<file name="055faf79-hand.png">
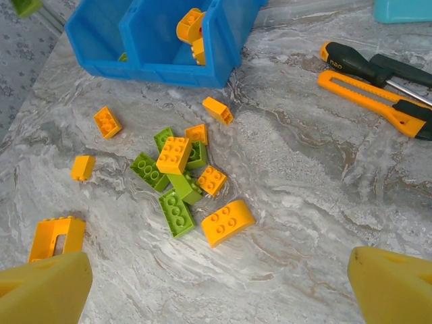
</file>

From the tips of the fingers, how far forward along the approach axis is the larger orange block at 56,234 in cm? 26.1
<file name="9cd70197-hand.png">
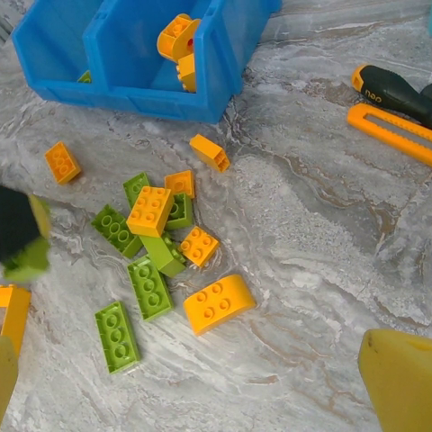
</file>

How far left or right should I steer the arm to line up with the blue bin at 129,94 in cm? 6.5 to the left
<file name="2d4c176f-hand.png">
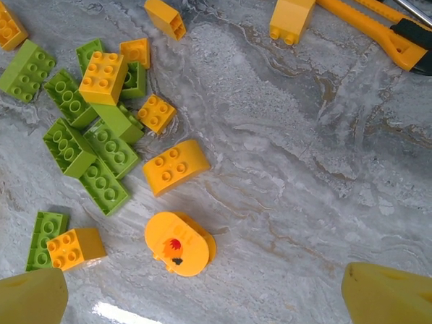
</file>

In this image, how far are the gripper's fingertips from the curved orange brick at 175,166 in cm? 17.6
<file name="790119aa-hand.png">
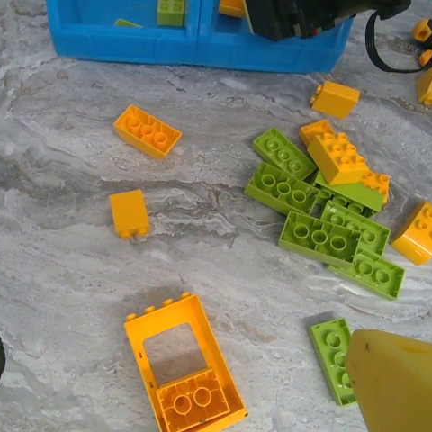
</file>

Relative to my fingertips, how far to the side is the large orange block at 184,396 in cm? 1.1 to the right
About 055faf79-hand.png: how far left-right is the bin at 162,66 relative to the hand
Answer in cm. 8.5 to the left
